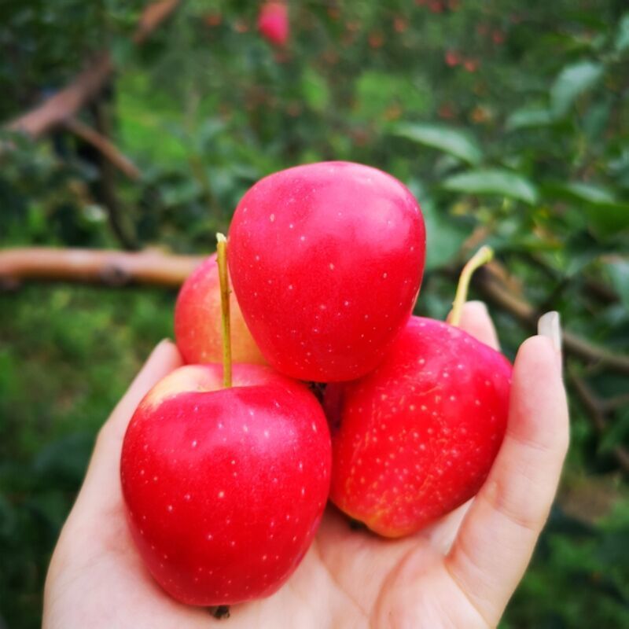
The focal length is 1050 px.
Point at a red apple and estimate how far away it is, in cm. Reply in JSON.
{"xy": [224, 480], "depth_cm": 20.6}
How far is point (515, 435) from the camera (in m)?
0.213
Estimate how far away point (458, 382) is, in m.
0.227
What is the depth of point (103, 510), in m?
0.238
